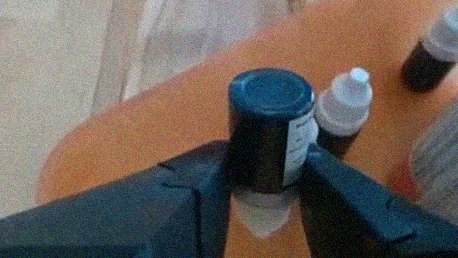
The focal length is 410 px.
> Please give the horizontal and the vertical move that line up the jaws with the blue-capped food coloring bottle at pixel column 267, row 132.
left: 0.3 centimeters; up: 1.7 centimeters
